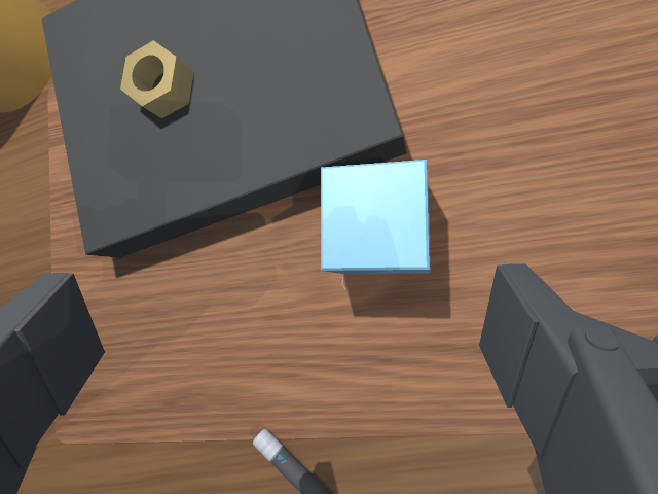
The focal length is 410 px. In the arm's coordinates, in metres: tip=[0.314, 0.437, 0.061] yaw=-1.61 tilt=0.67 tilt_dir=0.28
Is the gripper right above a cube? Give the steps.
Cube: pixel (375, 218)
Spot straight below the gripper: (374, 296)
Gap right in the image ≈ 0.009 m
Gap up in the image ≈ 0.035 m
Image right, in the arm's axes = (cos(yaw), sin(yaw)) = (cos(-1.61), sin(-1.61)) = (-0.039, -0.999)
Image up, in the arm's axes = (-sin(yaw), cos(yaw)) = (0.999, -0.039)
Move = gap right * image right + gap up * image up = 0.009 * (-0.039, -0.999) + 0.035 * (0.999, -0.039) = (0.035, -0.010) m
Goal = tip + move = (0.314, 0.437) + (0.035, -0.010) = (0.349, 0.427) m
Distance to move = sqrt(0.035^2 + (-0.010)^2) = 0.036 m
Lined up (within 0.02 m)? 0.036 >= 0.02, so no
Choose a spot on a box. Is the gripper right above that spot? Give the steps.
Box: pixel (236, 118)
Spot straight below the gripper: (374, 296)
Gap right in the image ≈ -0.069 m
Gap up in the image ≈ 0.098 m
Image right, in the arm's axes = (cos(yaw), sin(yaw)) = (cos(-1.61), sin(-1.61)) = (-0.039, -0.999)
Image up, in the arm's axes = (-sin(yaw), cos(yaw)) = (0.999, -0.039)
Move = gap right * image right + gap up * image up = -0.069 * (-0.039, -0.999) + 0.098 * (0.999, -0.039) = (0.101, 0.065) m
Goal = tip + move = (0.314, 0.437) + (0.101, 0.065) = (0.415, 0.502) m
Distance to move = sqrt(0.101^2 + 0.065^2) = 0.120 m
Lined up (within 0.02 m)? 0.120 >= 0.02, so no
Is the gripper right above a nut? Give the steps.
Nut: pixel (146, 75)
Spot straight below the gripper: (374, 296)
Gap right in the image ≈ -0.122 m
Gap up in the image ≈ 0.127 m
Image right, in the arm's axes = (cos(yaw), sin(yaw)) = (cos(-1.61), sin(-1.61)) = (-0.039, -0.999)
Image up, in the arm's axes = (-sin(yaw), cos(yaw)) = (0.999, -0.039)
Move = gap right * image right + gap up * image up = -0.122 * (-0.039, -0.999) + 0.127 * (0.999, -0.039) = (0.132, 0.117) m
Goal = tip + move = (0.314, 0.437) + (0.132, 0.117) = (0.446, 0.554) m
Distance to move = sqrt(0.132^2 + 0.117^2) = 0.176 m
Lined up (within 0.02 m)? 0.176 >= 0.02, so no
